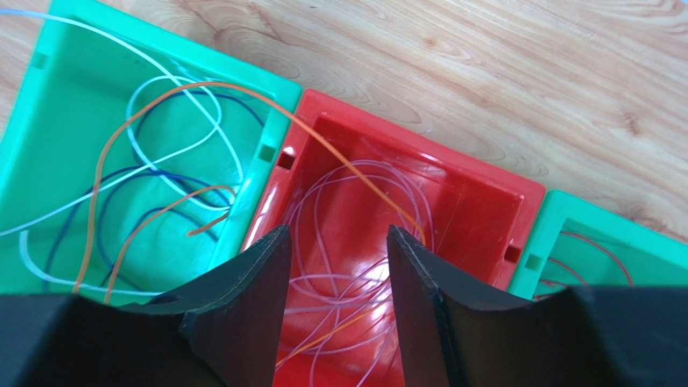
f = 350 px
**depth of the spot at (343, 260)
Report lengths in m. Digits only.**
0.234

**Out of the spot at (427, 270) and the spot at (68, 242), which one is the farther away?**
spot at (68, 242)

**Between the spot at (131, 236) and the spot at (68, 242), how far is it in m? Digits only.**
0.035

